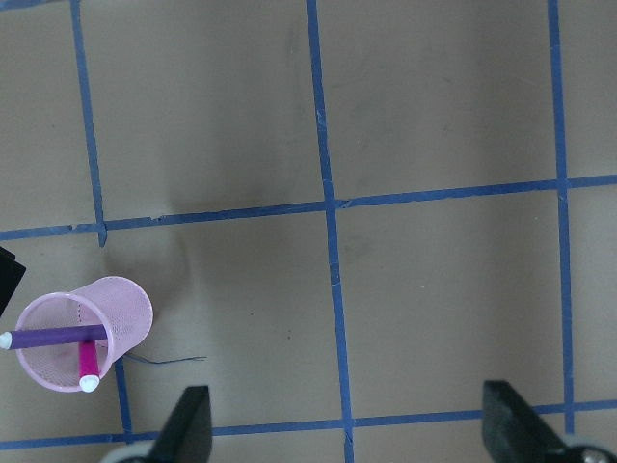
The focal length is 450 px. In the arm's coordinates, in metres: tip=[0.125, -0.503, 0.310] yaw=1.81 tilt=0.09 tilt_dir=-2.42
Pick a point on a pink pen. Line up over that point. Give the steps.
Pink pen: pixel (89, 364)
Where the gripper would land: (335, 276)
Offset right in the image ≈ -0.215 m
Offset up in the image ≈ -0.058 m
Image right, in the arm's axes = (cos(yaw), sin(yaw)) = (cos(1.81), sin(1.81)) = (-0.237, 0.972)
Image up, in the arm's axes = (-sin(yaw), cos(yaw)) = (-0.972, -0.237)
Move = offset right × image right + offset up × image up = -0.215 × (-0.237, 0.972) + (-0.058) × (-0.972, -0.237) = (0.107, -0.195) m
Goal = tip + move = (0.125, -0.503) + (0.107, -0.195) = (0.232, -0.698) m
Distance to move = √(0.107² + (-0.195)²) = 0.222 m
Lined up before moving (within 0.02 m)? 0.222 ≥ 0.02, so no
